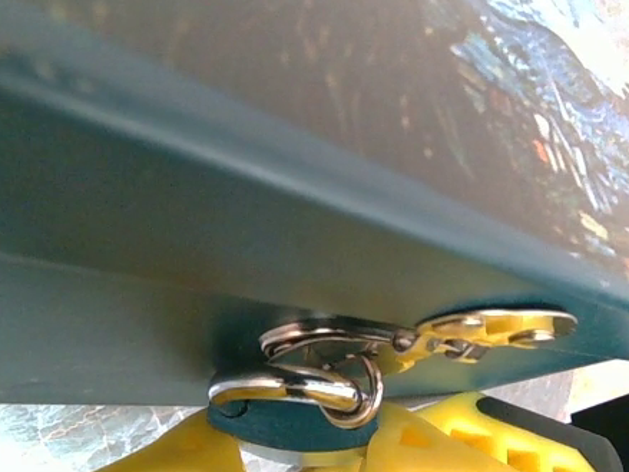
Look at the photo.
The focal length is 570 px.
[INFO] greater camera distance (the hasp located at (489,326), point (368,210)): hasp located at (489,326)
[INFO] greater camera distance (point (546,432), point (358,455)): point (546,432)
[INFO] greater camera distance (the padlock located at (281,425), point (371,201)): padlock located at (281,425)
[INFO] greater camera distance (point (135,425), point (15,416)): point (135,425)
